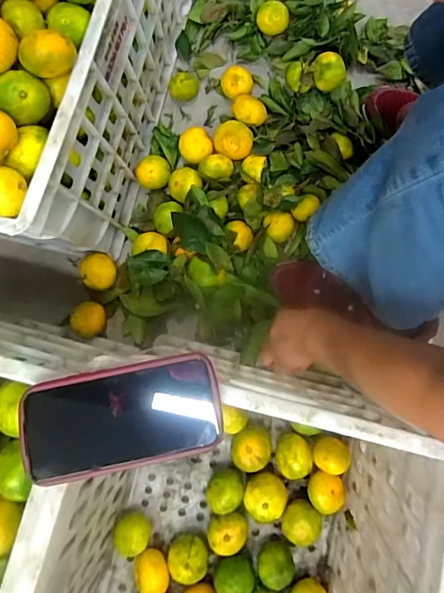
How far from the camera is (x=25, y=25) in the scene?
0.41 meters

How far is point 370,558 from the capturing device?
0.56 meters

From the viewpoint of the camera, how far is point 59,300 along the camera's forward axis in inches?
29.43

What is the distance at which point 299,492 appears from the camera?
696 mm

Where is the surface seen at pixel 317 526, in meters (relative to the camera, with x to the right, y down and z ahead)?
(0.134, 0.297, 0.663)

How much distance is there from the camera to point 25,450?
1.344ft

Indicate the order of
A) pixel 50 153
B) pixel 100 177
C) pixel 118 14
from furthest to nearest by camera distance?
pixel 100 177 → pixel 118 14 → pixel 50 153

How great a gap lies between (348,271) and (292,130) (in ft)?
0.96

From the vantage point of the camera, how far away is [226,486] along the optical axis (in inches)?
25.99

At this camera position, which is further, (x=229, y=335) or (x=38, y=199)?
(x=229, y=335)

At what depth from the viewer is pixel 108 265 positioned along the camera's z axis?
0.69 metres

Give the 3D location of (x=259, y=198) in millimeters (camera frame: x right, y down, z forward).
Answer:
(60, -157, 663)

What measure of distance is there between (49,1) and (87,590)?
2.279ft

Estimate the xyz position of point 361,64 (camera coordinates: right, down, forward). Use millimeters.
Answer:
(240, -399, 680)

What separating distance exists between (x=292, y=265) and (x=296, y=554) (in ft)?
1.33

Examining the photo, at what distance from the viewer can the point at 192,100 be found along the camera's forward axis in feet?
2.38

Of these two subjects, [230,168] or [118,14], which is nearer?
[118,14]

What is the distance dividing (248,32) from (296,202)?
12.55 inches

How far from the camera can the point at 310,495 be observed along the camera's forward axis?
66.8 cm

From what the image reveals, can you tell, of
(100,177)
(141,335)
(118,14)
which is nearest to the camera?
(118,14)

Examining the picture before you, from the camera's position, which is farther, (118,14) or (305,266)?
(305,266)

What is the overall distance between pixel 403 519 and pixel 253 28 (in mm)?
733

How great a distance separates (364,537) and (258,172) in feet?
1.65
